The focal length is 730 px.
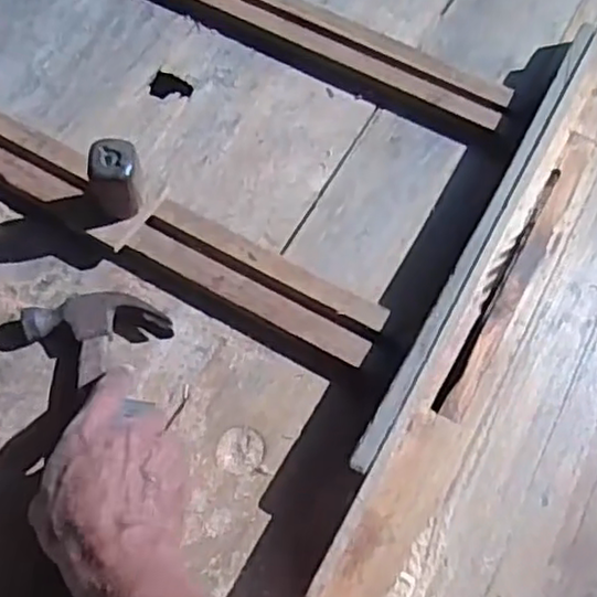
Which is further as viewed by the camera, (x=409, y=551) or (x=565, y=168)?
(x=565, y=168)

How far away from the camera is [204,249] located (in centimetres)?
59.7

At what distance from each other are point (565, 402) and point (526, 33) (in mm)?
413

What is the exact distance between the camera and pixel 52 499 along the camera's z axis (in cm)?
42.4

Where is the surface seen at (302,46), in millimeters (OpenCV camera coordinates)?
(4, -253, 723)

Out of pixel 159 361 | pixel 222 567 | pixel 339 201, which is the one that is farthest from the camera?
pixel 339 201

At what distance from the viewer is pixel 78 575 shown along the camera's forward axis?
1.265 ft

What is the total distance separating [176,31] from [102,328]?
0.344 meters

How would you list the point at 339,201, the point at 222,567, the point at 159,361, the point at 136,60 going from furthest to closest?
the point at 136,60 → the point at 339,201 → the point at 159,361 → the point at 222,567

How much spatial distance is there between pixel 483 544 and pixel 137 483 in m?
0.249

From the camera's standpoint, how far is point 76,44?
2.387 ft

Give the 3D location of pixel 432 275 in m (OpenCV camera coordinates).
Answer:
(0.108, -0.019, 0.584)

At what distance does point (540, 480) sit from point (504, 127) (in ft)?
1.047

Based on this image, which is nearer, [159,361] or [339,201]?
[159,361]

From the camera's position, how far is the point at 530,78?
710mm

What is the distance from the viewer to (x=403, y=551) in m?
0.513

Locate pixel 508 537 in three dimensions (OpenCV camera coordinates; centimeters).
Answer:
(15.0, 17.0, 52.0)

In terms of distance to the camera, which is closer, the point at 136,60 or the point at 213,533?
the point at 213,533

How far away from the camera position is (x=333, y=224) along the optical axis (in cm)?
63.8

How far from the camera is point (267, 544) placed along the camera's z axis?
0.511 metres

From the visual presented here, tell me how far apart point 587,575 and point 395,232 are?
0.997 feet

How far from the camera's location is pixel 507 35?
759mm

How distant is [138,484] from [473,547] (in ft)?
0.791
